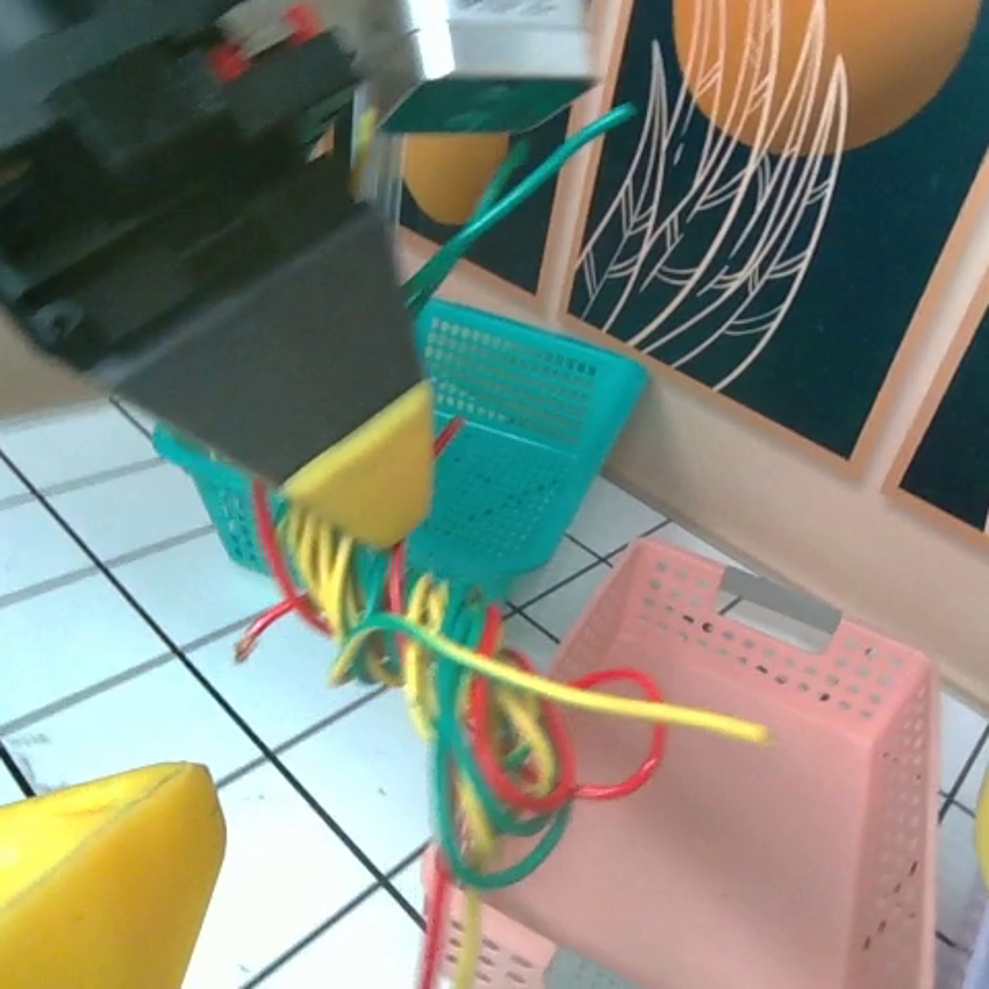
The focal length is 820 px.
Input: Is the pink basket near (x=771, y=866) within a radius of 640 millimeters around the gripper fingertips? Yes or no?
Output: yes
